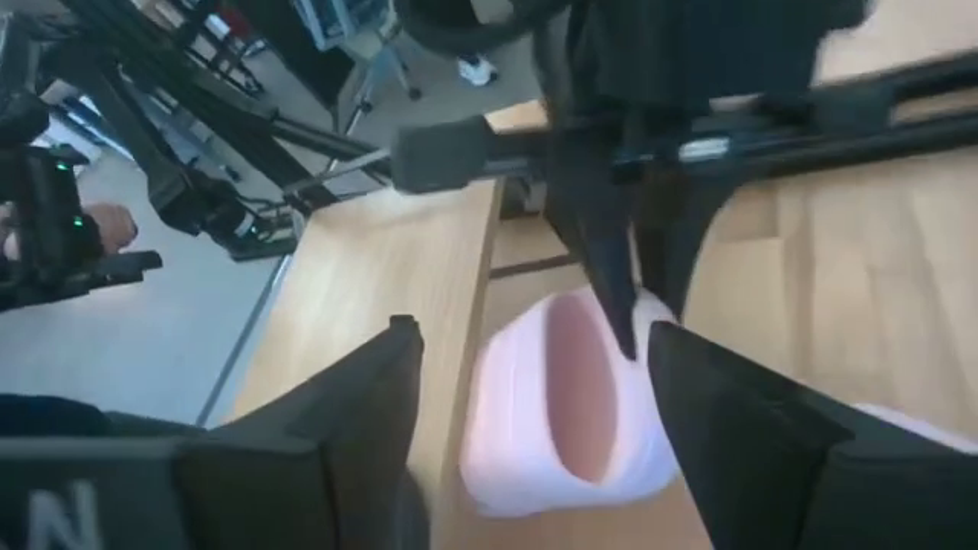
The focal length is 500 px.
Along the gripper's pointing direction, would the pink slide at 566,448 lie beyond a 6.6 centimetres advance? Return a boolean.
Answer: true
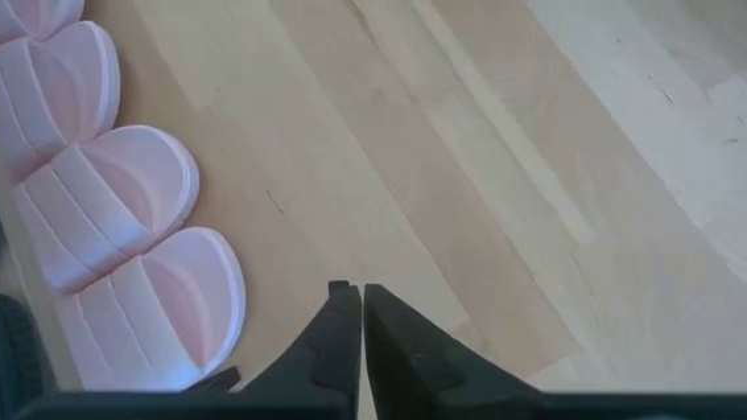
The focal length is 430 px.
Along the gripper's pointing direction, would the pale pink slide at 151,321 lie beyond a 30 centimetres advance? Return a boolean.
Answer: false
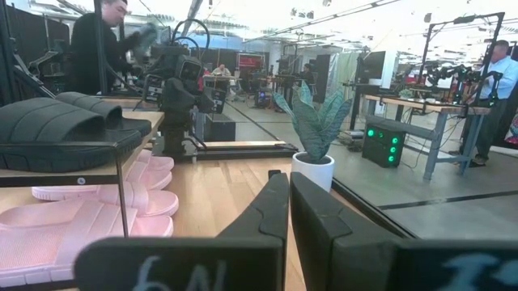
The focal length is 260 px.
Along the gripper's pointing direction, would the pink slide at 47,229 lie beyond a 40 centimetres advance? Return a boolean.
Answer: false
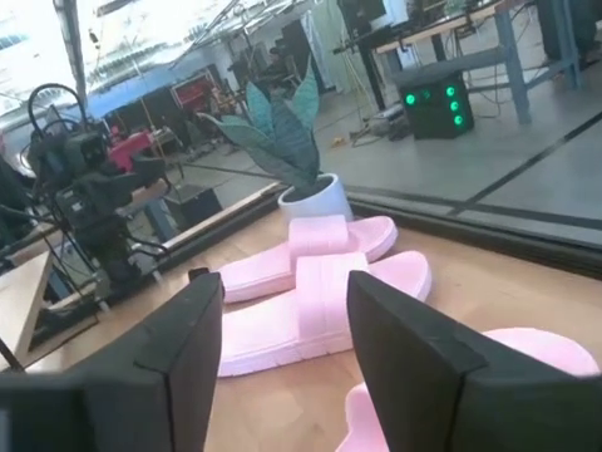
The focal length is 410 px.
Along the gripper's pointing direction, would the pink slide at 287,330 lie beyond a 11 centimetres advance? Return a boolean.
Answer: true
